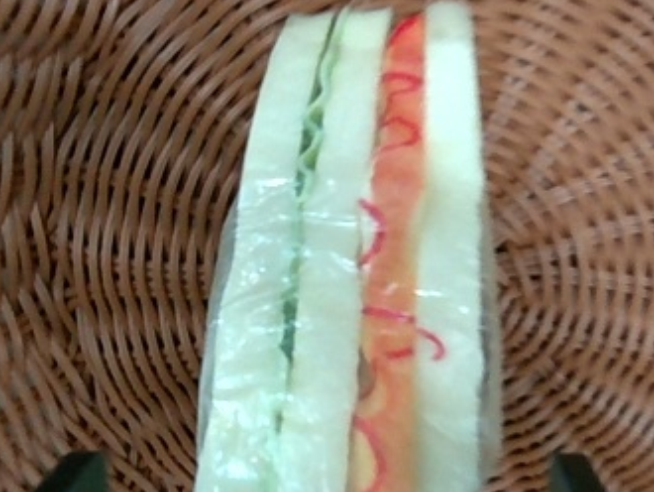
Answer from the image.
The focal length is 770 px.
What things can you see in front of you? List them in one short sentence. I can see a sandwich in clear plastic wrap, a brown woven basket, and the dark tips of my gripper.
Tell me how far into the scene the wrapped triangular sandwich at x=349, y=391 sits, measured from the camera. 0.136 m
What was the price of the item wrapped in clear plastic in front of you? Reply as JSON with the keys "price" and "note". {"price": null, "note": "I can't tell the price from the photo."}
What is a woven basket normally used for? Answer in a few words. Holding or carrying things.
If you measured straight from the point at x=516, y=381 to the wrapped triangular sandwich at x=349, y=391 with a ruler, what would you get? 0.100 m
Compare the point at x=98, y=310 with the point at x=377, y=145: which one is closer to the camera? the point at x=377, y=145
